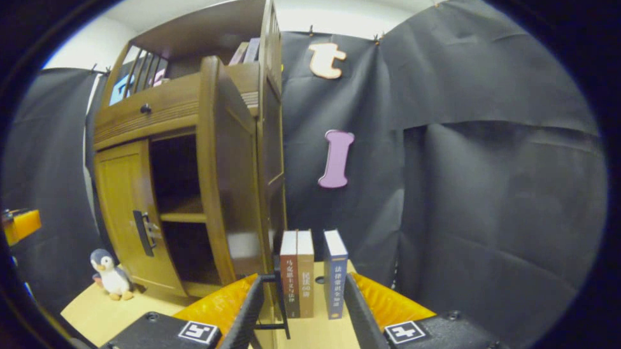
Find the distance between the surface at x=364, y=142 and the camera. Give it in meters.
0.983

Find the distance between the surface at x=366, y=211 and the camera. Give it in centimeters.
99.6

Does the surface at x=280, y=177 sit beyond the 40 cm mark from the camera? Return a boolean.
true

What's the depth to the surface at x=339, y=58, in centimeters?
94.4

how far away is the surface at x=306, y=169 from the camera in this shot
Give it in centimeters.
94.5

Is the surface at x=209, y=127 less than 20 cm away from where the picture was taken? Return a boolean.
true

